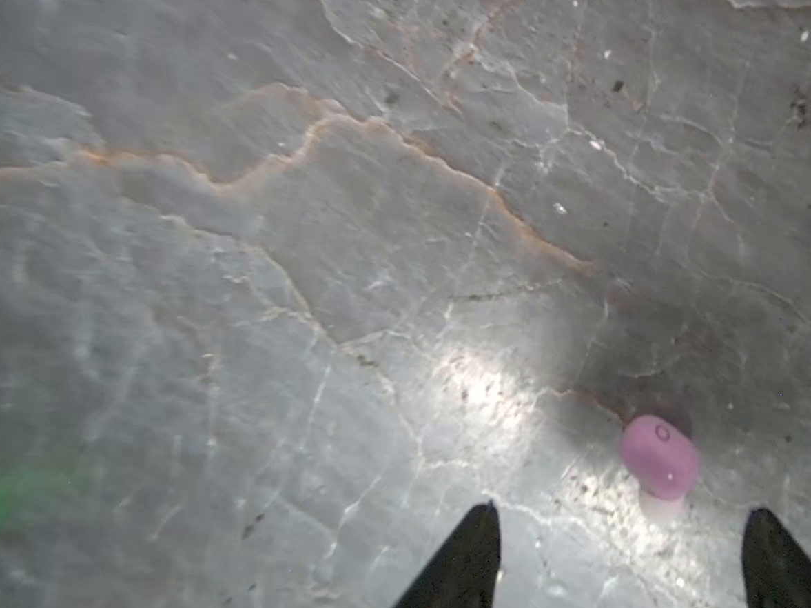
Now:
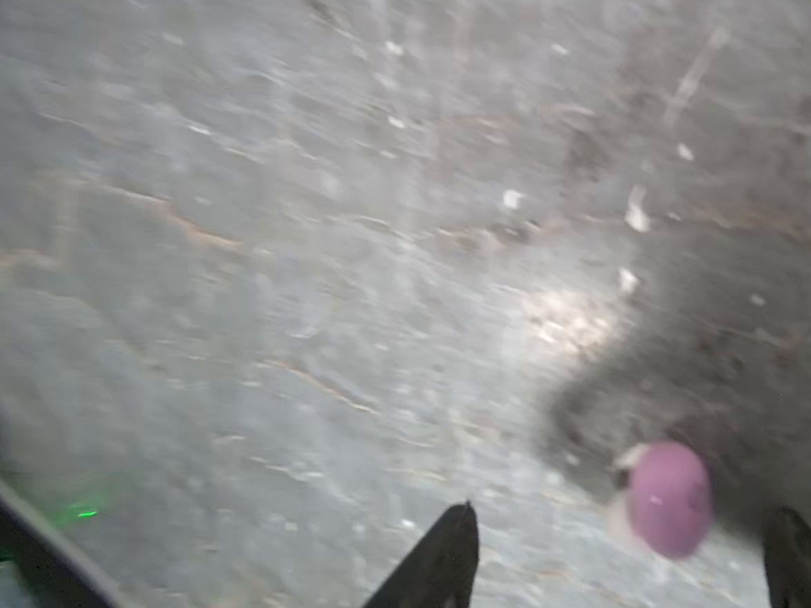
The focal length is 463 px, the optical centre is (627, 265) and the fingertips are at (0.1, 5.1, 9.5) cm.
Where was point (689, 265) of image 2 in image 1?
out of view
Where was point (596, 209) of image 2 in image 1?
out of view
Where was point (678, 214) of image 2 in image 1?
out of view
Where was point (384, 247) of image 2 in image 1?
[779, 322]
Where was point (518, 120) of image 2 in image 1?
out of view
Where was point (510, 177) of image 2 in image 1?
out of view
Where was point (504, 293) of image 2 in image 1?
out of view
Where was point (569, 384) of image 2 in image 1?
out of view
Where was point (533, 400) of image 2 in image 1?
out of view
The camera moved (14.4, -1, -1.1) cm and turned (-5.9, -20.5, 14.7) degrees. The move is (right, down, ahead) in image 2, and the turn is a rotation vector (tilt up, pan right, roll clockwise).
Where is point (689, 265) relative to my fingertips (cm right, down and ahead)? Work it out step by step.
In image 1: out of view, so can't triangulate
Depth ~ 9.1 cm
Right of the camera = (x - centre x) * depth / focal length = (689 - 627) * 9.1 / 463 = 1.2 cm
Down from the camera = (y - centre y) * depth / focal length = (265 - 265) * 9.1 / 463 = 0.0 cm
Offset = (right, down, depth) - fingertips = (1.2, 0.0, 9.1) - (0.1, 5.1, 9.5) = (1.1, -5.1, -0.4) cm
Would the fingertips close on that exact spot? no
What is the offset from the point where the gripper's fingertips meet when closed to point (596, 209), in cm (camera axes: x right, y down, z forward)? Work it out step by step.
In image 1: out of view, so can't triangulate
Depth ~ 9.5 cm
Right of the camera = (x - centre x) * depth / focal length = (596 - 627) * 9.5 / 463 = -0.6 cm
Down from the camera = (y - centre y) * depth / focal length = (209 - 265) * 9.5 / 463 = -1.1 cm
Offset = (right, down, depth) - fingertips = (-0.6, -1.1, 9.5) - (0.1, 5.1, 9.5) = (-0.7, -6.2, 0.0) cm
Would the fingertips close on that exact spot? no
